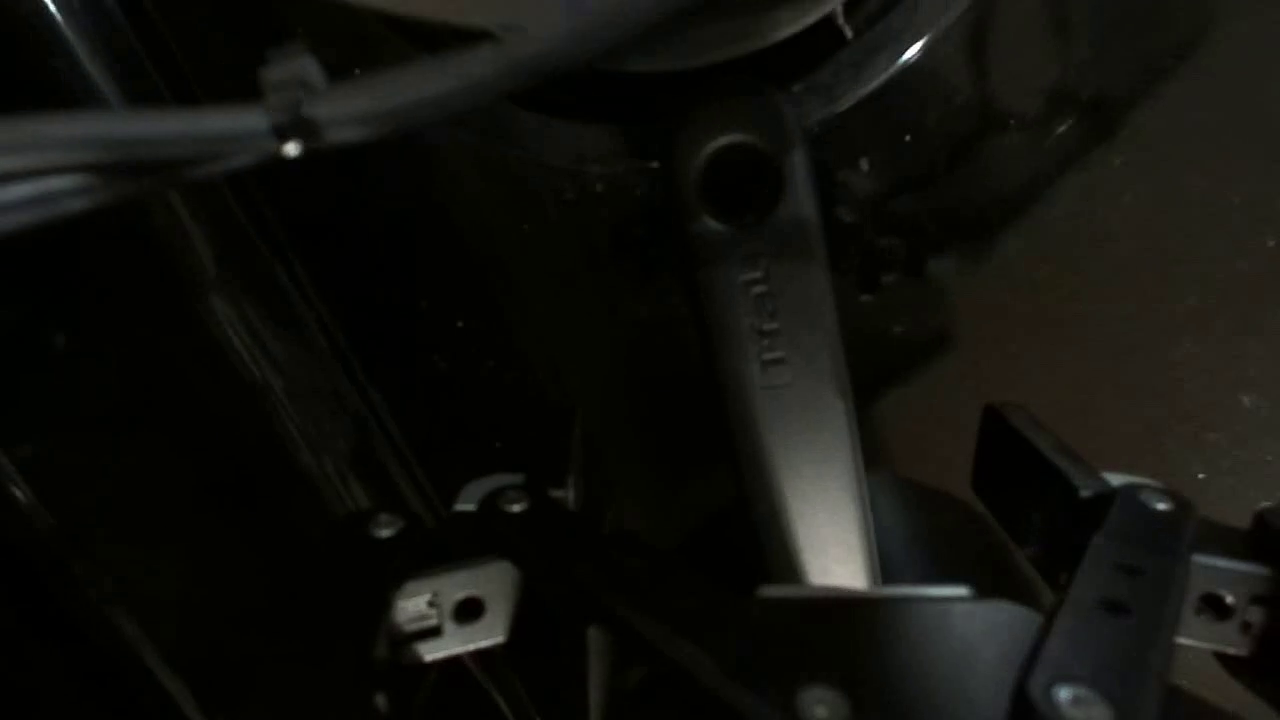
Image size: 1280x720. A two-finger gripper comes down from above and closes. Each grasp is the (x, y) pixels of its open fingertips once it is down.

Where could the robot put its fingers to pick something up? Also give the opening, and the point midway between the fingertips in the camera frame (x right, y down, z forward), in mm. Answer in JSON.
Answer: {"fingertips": [[664, 344], [874, 302]], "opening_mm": 52, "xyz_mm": [30, -9, 181]}

